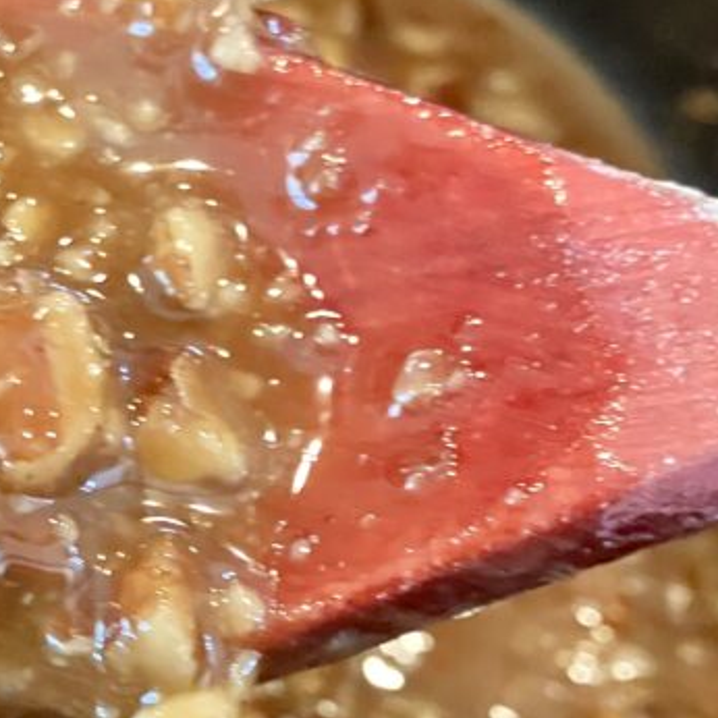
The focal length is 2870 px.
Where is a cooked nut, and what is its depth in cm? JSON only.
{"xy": [36, 380], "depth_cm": 17.6}
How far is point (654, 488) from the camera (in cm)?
18.2
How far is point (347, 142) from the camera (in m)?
0.194
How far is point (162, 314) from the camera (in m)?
0.187
